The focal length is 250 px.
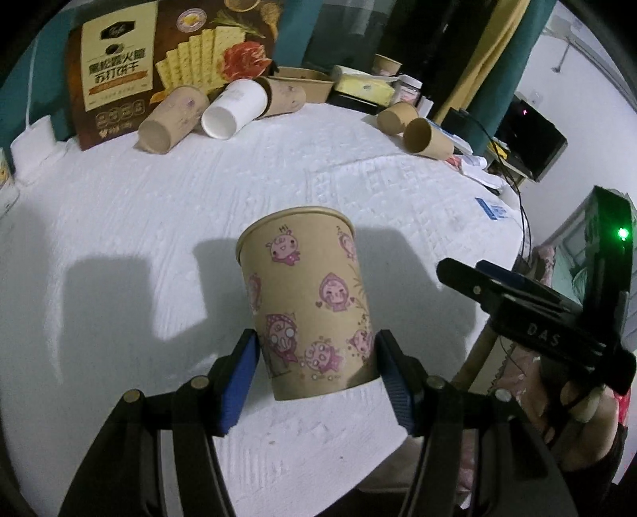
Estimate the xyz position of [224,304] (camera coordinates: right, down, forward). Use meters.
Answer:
(-0.064, 0.023, 0.163)

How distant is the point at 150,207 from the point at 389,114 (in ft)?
1.383

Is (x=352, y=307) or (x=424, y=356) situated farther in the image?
(x=424, y=356)

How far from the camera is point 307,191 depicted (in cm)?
25.1

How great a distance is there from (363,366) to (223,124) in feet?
1.014

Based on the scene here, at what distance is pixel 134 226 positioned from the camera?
173 mm

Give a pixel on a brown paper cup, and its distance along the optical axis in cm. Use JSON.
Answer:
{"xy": [307, 302], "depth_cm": 10.1}

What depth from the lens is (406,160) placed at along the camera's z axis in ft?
1.189

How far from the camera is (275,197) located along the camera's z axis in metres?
0.233

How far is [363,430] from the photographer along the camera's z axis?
13.8 centimetres

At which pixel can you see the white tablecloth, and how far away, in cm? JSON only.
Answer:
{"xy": [159, 223], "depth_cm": 18.2}

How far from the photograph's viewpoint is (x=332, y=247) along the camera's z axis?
0.366ft

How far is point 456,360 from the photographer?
7.30 inches

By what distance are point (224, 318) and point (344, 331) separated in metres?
0.094

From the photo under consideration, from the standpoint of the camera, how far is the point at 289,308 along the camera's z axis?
101 mm

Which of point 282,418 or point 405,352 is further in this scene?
point 405,352

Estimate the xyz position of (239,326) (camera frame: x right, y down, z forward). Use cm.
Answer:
(-5.1, 3.8, 15.7)

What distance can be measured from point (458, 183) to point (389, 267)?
0.991 ft

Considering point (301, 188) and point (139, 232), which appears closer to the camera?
point (139, 232)
